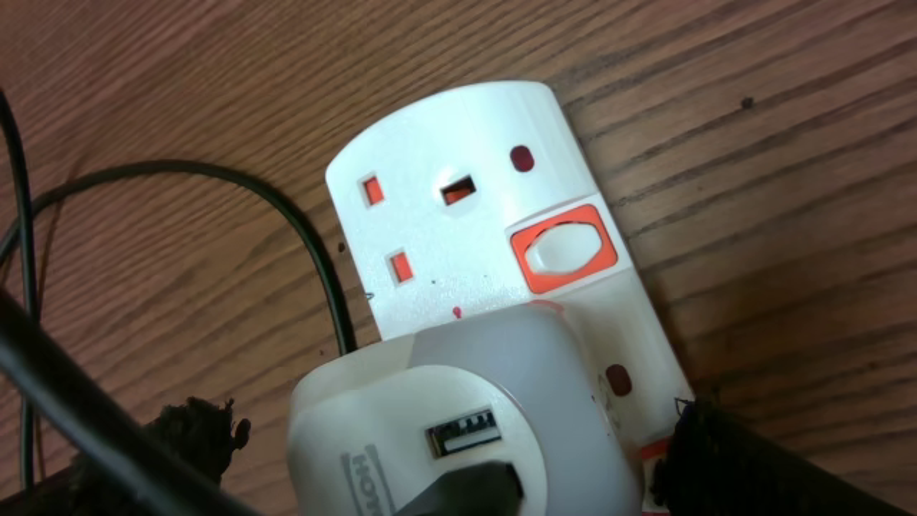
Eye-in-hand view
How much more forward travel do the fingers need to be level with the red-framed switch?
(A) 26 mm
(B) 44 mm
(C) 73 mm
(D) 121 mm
(A)
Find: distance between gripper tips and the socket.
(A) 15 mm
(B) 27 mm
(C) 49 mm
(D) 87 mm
(C)
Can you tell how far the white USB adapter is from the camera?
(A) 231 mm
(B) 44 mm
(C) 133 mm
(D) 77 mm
(D)
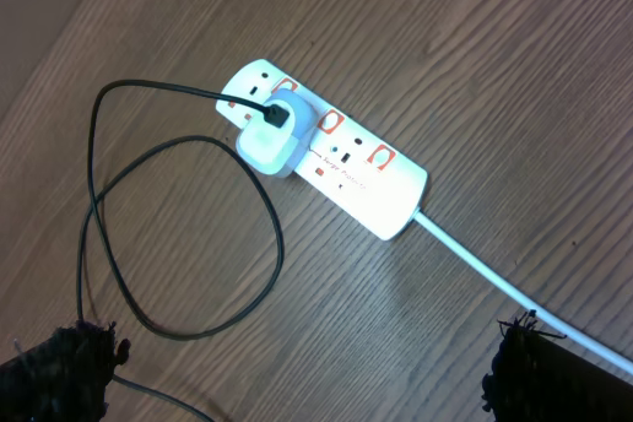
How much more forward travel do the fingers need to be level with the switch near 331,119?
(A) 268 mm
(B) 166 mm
(A)
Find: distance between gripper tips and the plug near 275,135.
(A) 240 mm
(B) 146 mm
(A)
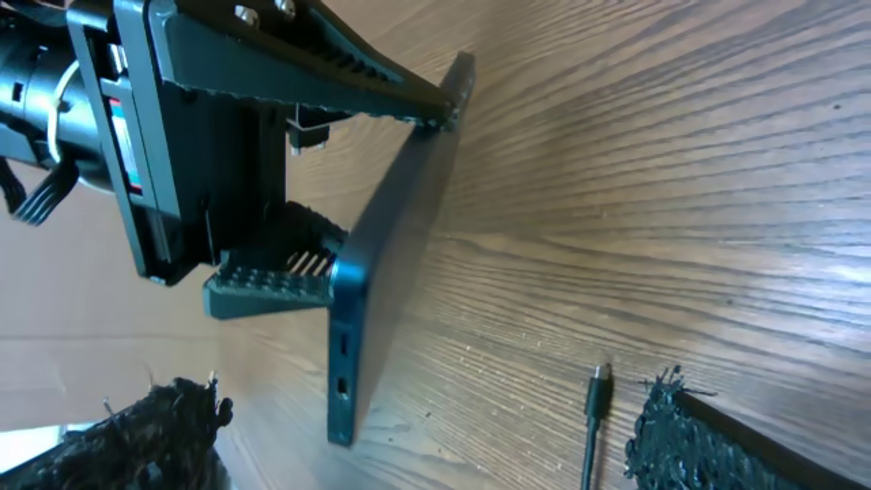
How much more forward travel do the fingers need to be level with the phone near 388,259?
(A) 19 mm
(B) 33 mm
(A)
